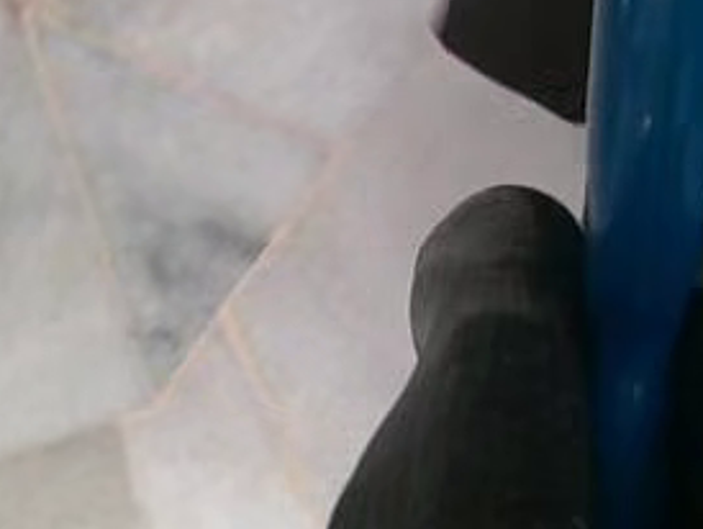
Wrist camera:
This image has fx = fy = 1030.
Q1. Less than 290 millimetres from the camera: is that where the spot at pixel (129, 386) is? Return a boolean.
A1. false

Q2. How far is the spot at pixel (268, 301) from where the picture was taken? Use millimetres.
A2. 692 millimetres

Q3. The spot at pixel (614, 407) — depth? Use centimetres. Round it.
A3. 7 centimetres

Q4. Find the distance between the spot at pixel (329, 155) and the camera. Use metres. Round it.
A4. 0.68 metres

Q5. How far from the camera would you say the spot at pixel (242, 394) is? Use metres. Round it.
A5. 0.70 metres

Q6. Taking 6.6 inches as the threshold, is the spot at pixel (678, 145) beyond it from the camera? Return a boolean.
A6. false

